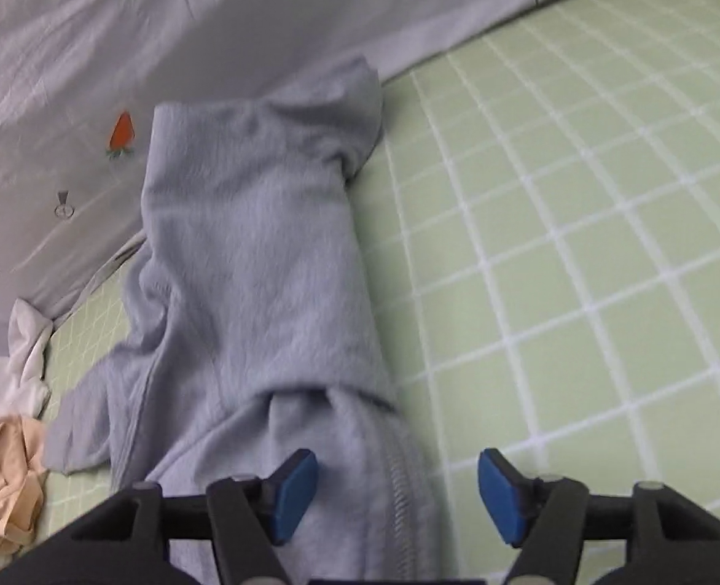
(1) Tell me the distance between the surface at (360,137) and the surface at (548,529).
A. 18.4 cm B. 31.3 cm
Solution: B. 31.3 cm
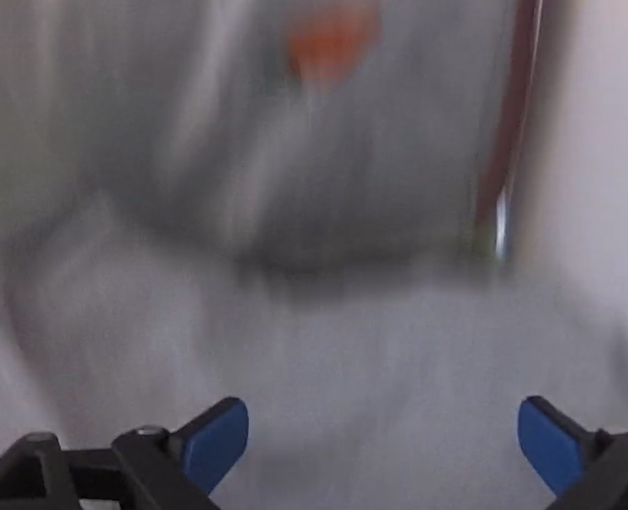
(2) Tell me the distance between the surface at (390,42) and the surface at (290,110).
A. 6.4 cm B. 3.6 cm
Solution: A. 6.4 cm
